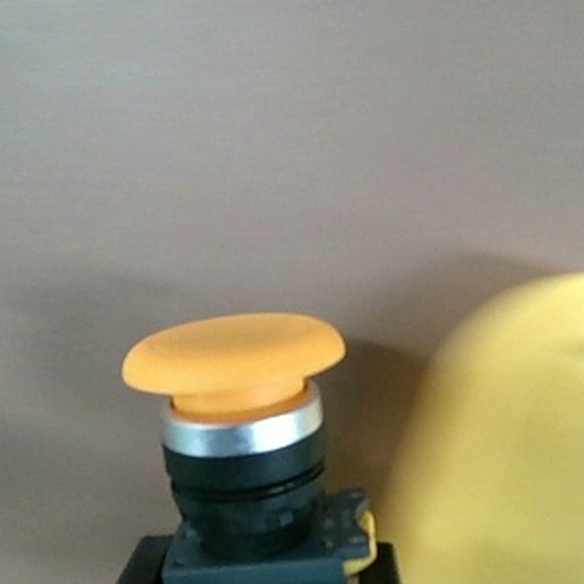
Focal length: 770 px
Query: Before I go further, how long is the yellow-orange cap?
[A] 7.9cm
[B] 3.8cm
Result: [B]
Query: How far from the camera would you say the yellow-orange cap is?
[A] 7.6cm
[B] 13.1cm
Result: [B]
